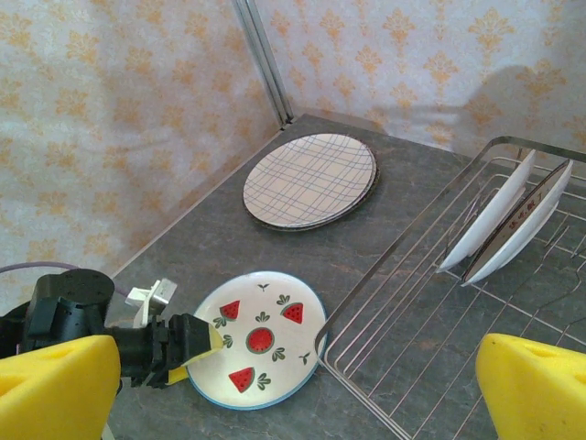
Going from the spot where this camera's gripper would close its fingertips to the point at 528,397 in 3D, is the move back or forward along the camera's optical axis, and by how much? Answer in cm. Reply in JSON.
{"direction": "back", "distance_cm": 1.9}

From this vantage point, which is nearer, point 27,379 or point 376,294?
point 27,379

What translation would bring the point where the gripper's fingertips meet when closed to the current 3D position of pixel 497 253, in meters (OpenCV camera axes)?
(0.199, 0.001, 0.259)

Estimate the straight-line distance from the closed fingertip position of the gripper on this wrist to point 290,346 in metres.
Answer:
0.418

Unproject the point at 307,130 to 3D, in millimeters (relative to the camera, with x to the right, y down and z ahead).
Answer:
(25, -204, 845)

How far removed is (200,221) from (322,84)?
398 millimetres

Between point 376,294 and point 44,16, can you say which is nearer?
point 376,294

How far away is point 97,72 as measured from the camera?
0.631m

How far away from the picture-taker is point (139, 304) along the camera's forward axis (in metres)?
0.451

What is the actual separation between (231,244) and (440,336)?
1.278 ft

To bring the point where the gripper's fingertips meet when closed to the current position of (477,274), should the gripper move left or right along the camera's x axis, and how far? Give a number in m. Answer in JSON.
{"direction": "right", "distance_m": 0.191}

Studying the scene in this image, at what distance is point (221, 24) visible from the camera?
2.471 ft

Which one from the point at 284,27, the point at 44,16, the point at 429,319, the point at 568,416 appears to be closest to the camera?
the point at 568,416

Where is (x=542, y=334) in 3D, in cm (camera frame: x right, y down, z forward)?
(28.9, 13.8, 41.7)

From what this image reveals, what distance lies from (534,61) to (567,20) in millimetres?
57

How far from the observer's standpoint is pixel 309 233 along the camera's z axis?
630 mm

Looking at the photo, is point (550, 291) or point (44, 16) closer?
point (550, 291)

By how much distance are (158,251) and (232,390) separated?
35.5 cm

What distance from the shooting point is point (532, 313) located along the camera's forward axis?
0.435 metres

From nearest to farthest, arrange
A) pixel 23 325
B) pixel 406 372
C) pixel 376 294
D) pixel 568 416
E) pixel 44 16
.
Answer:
pixel 568 416
pixel 23 325
pixel 406 372
pixel 376 294
pixel 44 16

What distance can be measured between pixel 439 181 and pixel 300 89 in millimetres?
413

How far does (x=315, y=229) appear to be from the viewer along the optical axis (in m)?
0.632

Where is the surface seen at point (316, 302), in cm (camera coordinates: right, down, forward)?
(2.8, 12.3, 51.2)

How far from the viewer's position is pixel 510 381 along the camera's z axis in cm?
8.0

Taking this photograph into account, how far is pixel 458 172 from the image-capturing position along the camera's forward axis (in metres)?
0.622

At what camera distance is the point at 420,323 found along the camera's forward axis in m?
0.468

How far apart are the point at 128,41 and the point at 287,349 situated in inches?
23.67
